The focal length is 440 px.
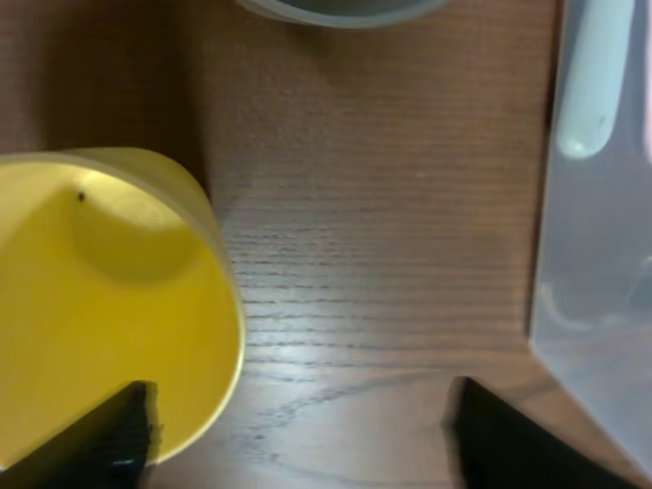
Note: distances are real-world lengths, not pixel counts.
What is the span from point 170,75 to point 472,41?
113 millimetres

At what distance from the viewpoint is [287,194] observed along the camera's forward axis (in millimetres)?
176

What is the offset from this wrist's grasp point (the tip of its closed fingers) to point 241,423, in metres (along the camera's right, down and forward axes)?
(-0.033, 0.052, 0.115)

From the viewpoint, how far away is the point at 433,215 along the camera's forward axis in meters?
0.195

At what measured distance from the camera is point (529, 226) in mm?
208

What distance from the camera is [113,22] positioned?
141mm

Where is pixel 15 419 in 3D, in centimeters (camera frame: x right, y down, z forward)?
(-7.5, 4.2, 10.0)

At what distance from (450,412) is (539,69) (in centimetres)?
16.8

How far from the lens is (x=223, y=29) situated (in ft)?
0.491

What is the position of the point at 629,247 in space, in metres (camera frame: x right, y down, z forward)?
(0.146, 0.002, 0.223)

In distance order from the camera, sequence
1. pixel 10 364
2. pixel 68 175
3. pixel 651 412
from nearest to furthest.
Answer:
pixel 10 364 < pixel 68 175 < pixel 651 412

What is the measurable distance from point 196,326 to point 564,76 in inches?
6.78

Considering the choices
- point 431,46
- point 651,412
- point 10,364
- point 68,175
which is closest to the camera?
point 10,364

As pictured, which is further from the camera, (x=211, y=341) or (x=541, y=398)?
(x=541, y=398)

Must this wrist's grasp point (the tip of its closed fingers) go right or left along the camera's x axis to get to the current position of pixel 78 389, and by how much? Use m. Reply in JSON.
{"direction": "left", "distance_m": 0.060}

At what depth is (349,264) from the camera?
193mm

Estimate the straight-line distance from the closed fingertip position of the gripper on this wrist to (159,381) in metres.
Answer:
0.049

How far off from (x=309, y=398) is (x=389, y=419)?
0.151ft

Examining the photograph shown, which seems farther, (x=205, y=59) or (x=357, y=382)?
(x=357, y=382)

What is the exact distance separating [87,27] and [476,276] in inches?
7.31

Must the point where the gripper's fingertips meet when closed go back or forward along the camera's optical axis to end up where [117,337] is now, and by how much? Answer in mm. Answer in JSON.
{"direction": "forward", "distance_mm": 44}

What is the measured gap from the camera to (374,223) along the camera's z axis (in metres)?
0.189

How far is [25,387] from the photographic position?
10.7cm

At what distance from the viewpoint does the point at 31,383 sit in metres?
0.109

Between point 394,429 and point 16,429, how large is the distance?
0.593ft

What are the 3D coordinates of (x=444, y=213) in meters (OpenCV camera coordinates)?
(0.051, -0.013, 0.196)

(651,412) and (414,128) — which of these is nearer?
(414,128)
